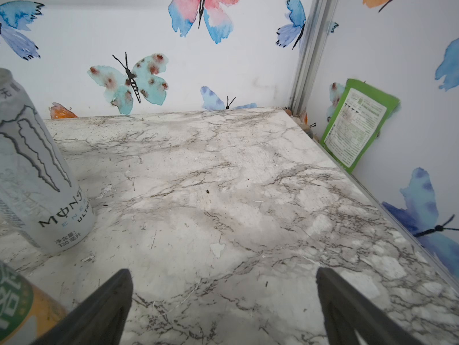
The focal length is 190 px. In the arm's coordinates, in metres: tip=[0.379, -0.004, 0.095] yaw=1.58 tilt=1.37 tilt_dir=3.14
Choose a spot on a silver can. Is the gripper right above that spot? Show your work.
Silver can: at (1, 151)
Where the gripper would land: (216, 337)
Error right in the picture: about -0.144 m
Error up in the picture: about 0.061 m
Picture right, in the arm's axes = (cos(yaw), sin(yaw)) = (cos(1.58), sin(1.58)) = (-0.009, 1.000)
Picture up, in the arm's axes = (-sin(yaw), cos(yaw)) = (-1.000, -0.009)
Move = error right * picture right + error up * picture up = -0.144 * (-0.009, 1.000) + 0.061 * (-1.000, -0.009) = (-0.060, -0.145) m
Goal = tip + move = (0.379, -0.004) + (-0.060, -0.145) = (0.319, -0.149) m
Distance to move = sqrt((-0.060)^2 + (-0.145)^2) = 0.157 m
Lined up (within 0.02 m)? 0.157 >= 0.02, so no
